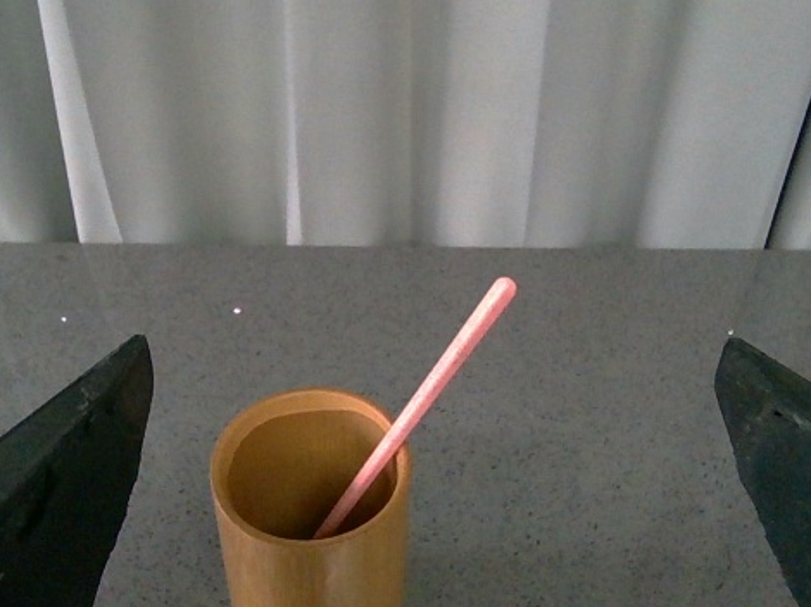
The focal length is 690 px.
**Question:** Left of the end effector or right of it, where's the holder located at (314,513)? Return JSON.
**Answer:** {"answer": "left"}

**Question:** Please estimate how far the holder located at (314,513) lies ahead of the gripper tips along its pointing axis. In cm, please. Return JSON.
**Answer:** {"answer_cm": 13.4}

